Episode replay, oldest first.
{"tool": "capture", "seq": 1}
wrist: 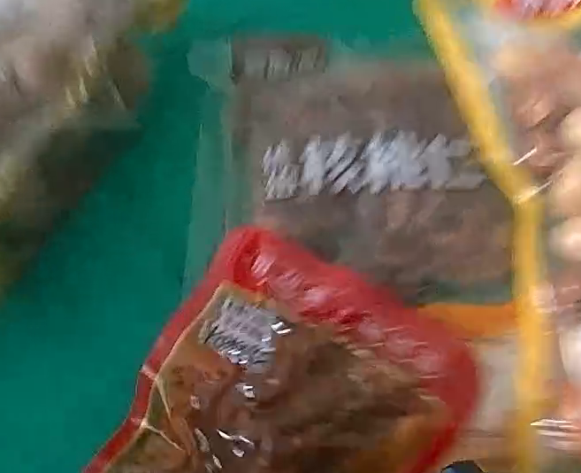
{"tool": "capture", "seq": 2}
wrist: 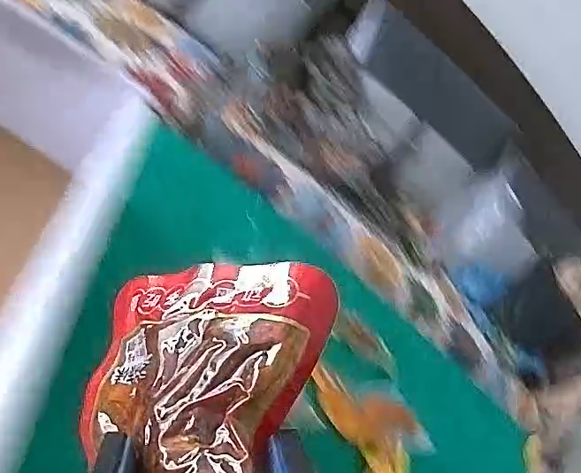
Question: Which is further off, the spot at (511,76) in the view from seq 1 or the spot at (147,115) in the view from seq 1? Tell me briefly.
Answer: Probably the spot at (147,115) in the view from seq 1.

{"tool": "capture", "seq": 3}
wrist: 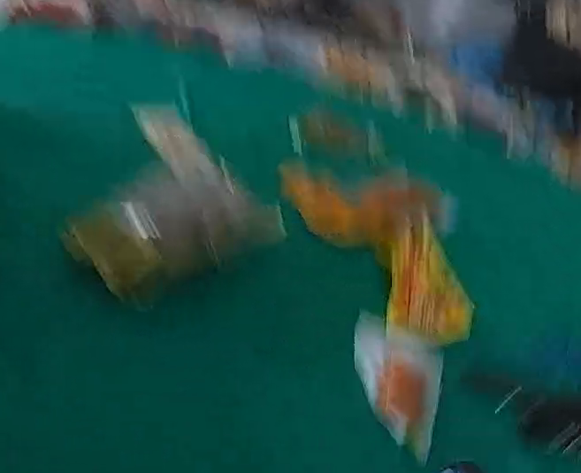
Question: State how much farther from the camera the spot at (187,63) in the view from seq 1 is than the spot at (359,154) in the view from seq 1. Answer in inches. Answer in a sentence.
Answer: The spot at (187,63) in the view from seq 1 is 1.7 in farther back.

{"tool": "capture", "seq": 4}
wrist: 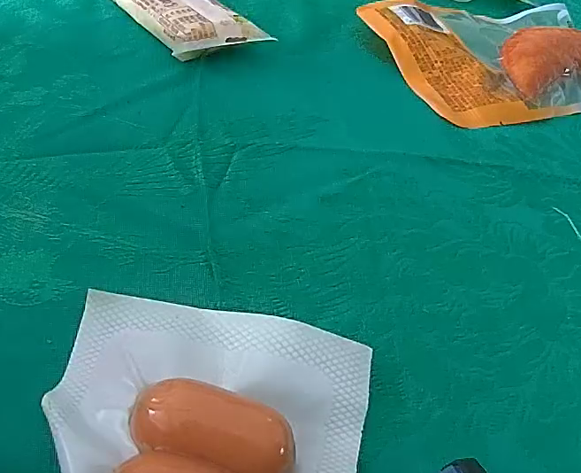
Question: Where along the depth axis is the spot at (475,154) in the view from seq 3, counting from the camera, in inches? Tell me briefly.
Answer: Roughly 27.9 in.

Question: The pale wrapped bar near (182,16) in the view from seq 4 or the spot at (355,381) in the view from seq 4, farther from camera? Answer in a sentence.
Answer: The pale wrapped bar near (182,16) in the view from seq 4 sits farther back.

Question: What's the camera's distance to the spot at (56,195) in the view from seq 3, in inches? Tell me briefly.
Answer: Approximately 13.5 in.

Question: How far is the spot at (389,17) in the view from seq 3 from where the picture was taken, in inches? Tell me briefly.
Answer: Looks like 49.3 in.

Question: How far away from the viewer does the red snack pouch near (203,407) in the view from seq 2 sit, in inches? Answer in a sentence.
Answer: That's 4.5 in.

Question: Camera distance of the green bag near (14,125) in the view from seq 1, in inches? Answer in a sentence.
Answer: Its depth is about 4.7 in.

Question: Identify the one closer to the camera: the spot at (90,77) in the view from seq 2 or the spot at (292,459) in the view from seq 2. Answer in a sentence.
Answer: The spot at (292,459) in the view from seq 2 is closer to the camera.

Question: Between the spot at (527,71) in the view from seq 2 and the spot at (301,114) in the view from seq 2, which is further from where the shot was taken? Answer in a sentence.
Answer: The spot at (527,71) in the view from seq 2 is farther.

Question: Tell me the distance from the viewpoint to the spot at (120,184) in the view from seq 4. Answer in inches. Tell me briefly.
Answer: Maybe 6.2 in.

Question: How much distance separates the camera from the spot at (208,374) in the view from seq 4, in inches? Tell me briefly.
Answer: Around 4.6 in.

